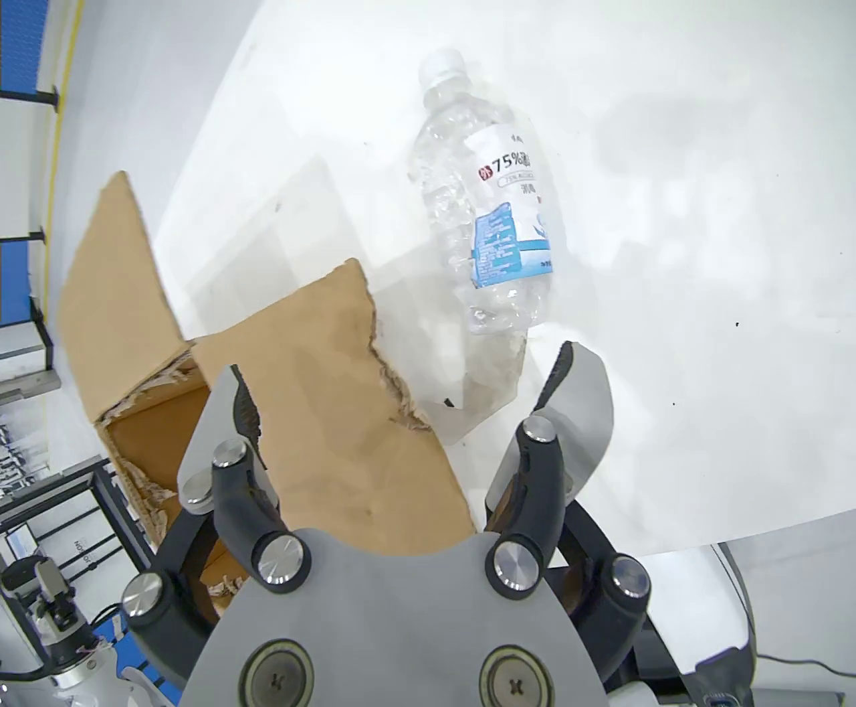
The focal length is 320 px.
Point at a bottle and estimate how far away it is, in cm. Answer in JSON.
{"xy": [471, 163], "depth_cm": 19.0}
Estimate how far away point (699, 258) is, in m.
0.19
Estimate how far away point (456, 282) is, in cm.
22.0
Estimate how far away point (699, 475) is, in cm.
21.6
